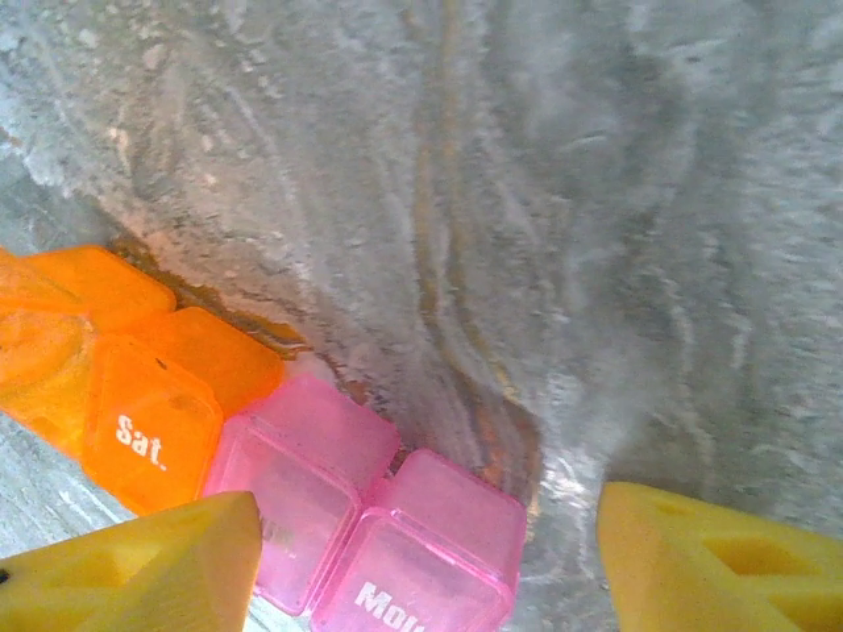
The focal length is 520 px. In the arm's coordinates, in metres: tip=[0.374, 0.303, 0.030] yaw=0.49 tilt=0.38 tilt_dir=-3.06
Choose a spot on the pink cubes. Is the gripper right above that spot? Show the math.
Pink cubes: pixel (382, 527)
Going straight down, the gripper lands at: (429, 511)
Offset right in the image ≈ -0.004 m
Offset up in the image ≈ 0.003 m
Image right, in the arm's axes = (cos(yaw), sin(yaw)) = (cos(0.49), sin(0.49)) = (0.882, 0.471)
Image up, in the arm's axes = (-sin(yaw), cos(yaw)) = (-0.471, 0.882)
Move = offset right · image right + offset up · image up = -0.004 · (0.882, 0.471) + 0.003 · (-0.471, 0.882) = (-0.005, 0.001) m
New position = tip + move = (0.374, 0.303) + (-0.005, 0.001) = (0.369, 0.304) m
Distance to move = √((-0.005)² + 0.001²) = 0.005 m
Lined up (within 0.02 m)? 0.005 < 0.02, so yes
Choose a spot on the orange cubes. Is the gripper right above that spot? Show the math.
Orange cubes: pixel (132, 395)
Going straight down, the gripper lands at: (429, 511)
Offset right in the image ≈ -0.052 m
Offset up in the image ≈ 0.021 m
Image right, in the arm's axes = (cos(yaw), sin(yaw)) = (cos(0.49), sin(0.49)) = (0.882, 0.471)
Image up, in the arm's axes = (-sin(yaw), cos(yaw)) = (-0.471, 0.882)
Move = offset right · image right + offset up · image up = -0.052 · (0.882, 0.471) + 0.021 · (-0.471, 0.882) = (-0.056, -0.006) m
New position = tip + move = (0.374, 0.303) + (-0.056, -0.006) = (0.318, 0.297) m
Distance to move = √((-0.056)² + (-0.006)²) = 0.056 m
Lined up (within 0.02 m)? 0.056 ≥ 0.02, so no
